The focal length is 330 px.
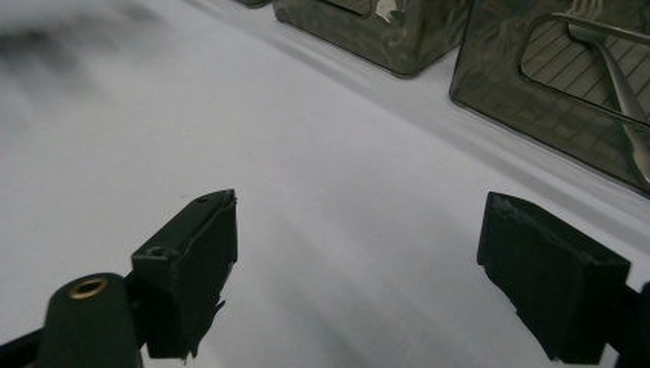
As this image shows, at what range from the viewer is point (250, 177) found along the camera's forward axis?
0.17 metres

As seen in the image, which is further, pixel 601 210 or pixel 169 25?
pixel 169 25

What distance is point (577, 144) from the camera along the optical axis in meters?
0.16

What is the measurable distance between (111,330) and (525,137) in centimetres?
19.2

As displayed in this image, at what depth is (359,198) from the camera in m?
0.16

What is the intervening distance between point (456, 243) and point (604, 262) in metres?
0.08

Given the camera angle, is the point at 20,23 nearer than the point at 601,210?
No

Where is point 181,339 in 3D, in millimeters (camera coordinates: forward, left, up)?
(65, 28, -31)

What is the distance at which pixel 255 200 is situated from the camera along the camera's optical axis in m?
0.17

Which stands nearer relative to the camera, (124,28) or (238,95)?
(238,95)

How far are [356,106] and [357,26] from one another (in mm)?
59

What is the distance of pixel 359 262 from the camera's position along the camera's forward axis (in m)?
0.14

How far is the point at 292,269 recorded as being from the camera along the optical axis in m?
0.14

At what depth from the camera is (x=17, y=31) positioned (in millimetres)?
318

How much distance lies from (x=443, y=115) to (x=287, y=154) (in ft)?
0.30

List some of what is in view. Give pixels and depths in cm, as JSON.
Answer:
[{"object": "fork", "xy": [621, 85], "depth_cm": 19.8}]

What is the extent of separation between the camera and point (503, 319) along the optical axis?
0.391 ft

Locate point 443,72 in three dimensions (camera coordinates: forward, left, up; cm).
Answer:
(21.8, -7.8, 7.3)
